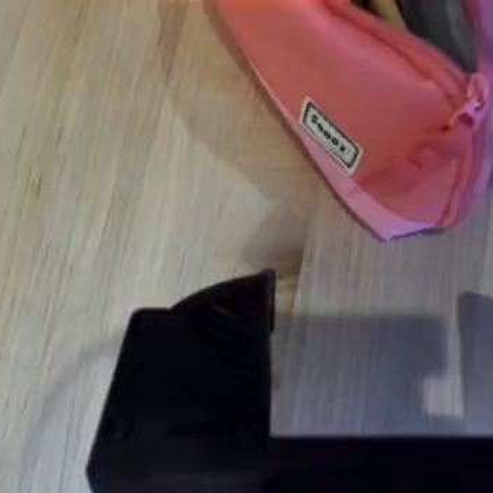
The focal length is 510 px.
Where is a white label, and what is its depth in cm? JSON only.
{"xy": [331, 139], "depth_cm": 23.8}
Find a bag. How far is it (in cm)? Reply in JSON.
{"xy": [384, 106], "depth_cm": 20.5}
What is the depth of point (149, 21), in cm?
29.7
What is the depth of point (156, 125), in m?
0.28
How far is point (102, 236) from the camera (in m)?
0.27
